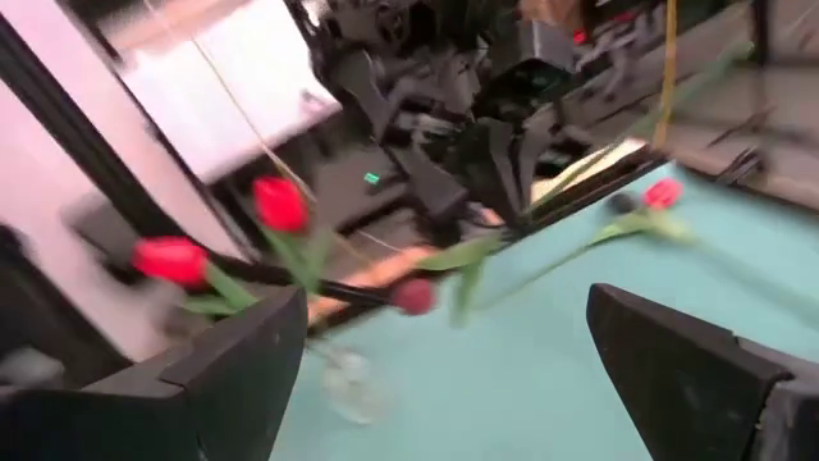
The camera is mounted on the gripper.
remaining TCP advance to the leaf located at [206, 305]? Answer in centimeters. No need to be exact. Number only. 22
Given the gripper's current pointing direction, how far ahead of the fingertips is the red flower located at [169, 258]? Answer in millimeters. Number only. 198
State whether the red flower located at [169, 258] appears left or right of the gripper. left
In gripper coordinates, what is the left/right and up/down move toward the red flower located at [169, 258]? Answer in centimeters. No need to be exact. 20 left, then 8 down
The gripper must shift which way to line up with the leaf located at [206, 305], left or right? left
